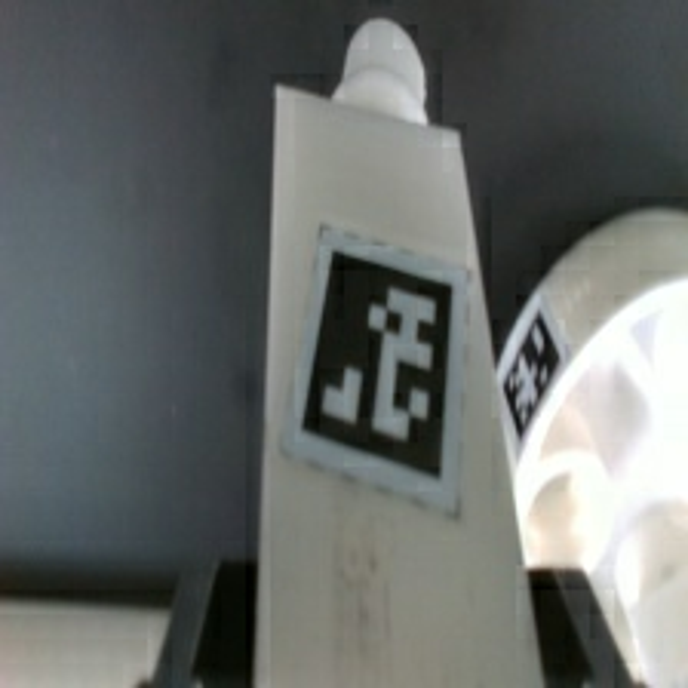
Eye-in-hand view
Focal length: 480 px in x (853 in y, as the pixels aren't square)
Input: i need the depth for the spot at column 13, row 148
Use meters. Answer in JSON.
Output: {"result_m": 0.154}
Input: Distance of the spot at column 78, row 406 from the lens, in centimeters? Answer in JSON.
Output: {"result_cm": 17.9}
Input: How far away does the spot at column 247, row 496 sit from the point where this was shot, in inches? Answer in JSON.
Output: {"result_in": 7.5}
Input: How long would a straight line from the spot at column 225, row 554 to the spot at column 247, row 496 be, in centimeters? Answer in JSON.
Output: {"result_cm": 1.9}
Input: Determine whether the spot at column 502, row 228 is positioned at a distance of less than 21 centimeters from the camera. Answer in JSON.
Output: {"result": true}
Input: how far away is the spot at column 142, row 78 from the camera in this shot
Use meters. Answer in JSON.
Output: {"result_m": 0.149}
